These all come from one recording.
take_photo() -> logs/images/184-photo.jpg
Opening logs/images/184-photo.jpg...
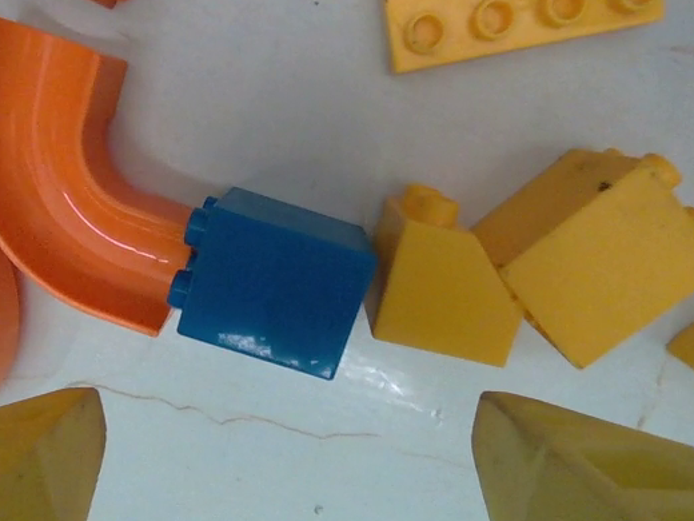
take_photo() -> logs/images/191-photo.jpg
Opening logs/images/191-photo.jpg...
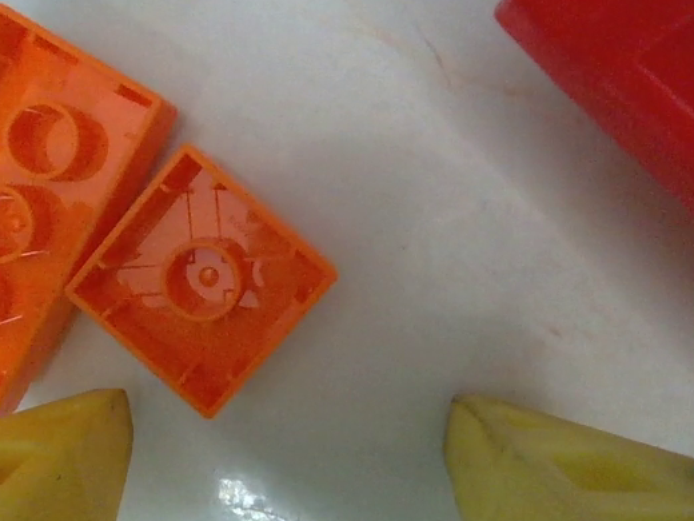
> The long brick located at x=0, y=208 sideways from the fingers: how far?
left 5.1 cm
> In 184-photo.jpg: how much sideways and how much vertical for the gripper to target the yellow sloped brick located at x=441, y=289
right 3.3 cm; up 0.8 cm
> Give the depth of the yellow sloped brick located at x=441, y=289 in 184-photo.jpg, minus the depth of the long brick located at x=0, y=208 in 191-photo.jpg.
2.5 cm
